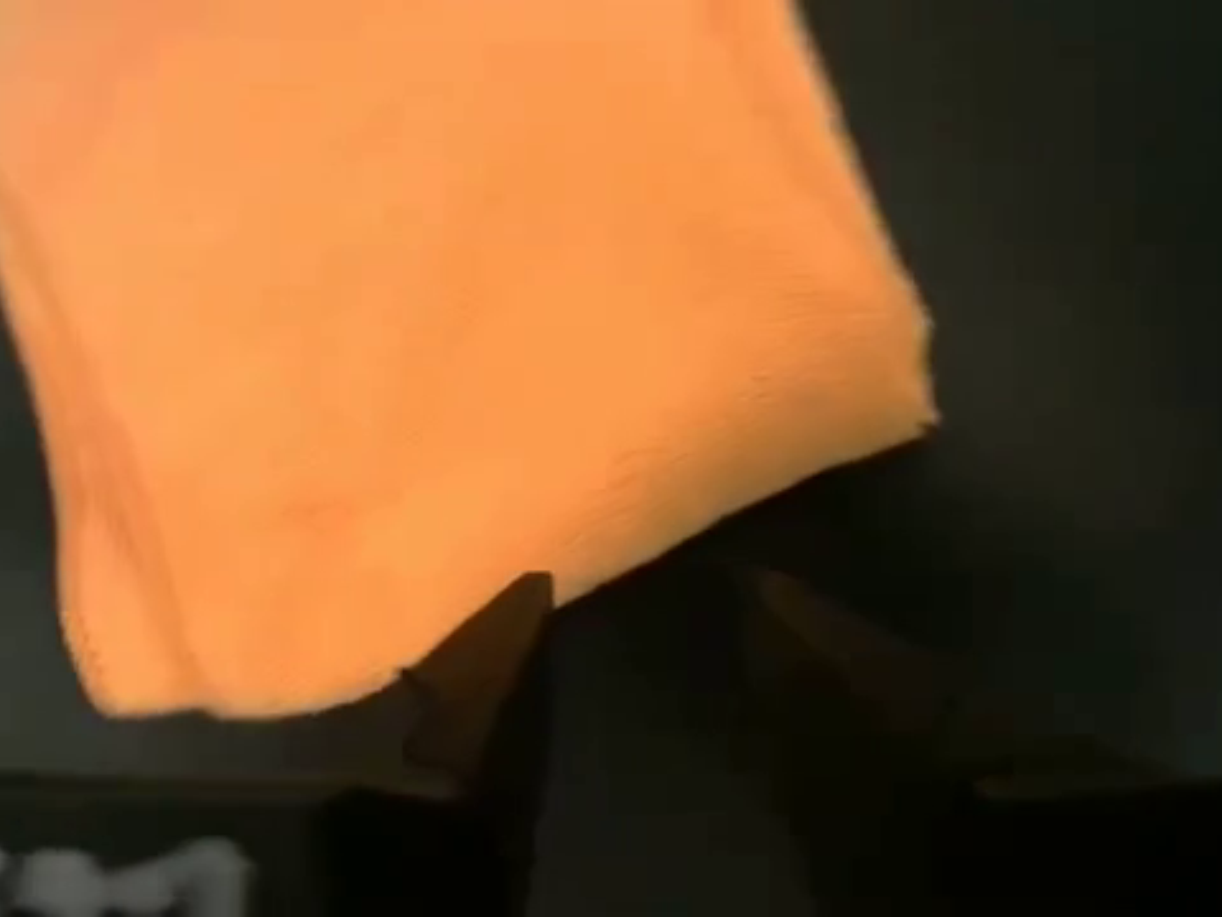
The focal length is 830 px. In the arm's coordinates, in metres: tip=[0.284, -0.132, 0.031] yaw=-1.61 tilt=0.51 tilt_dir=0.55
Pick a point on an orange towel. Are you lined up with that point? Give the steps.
Orange towel: at (459, 301)
Spot straight below the gripper: (691, 579)
Gap right in the image ~ -0.042 m
Gap up in the image ~ 0.049 m
Image right, in the arm's axes = (cos(yaw), sin(yaw)) = (cos(-1.61), sin(-1.61)) = (-0.039, -0.999)
Image up, in the arm's axes = (-sin(yaw), cos(yaw)) = (0.999, -0.039)
Move = gap right * image right + gap up * image up = -0.042 * (-0.039, -0.999) + 0.049 * (0.999, -0.039) = (0.051, 0.040) m
Target = tip + move = (0.284, -0.132) + (0.051, 0.040) = (0.335, -0.092) m
Length of the move = sqrt(0.051**2 + 0.040**2) = 0.065 m
Lined up (within 0.02 m)? 0.065 >= 0.02, so no
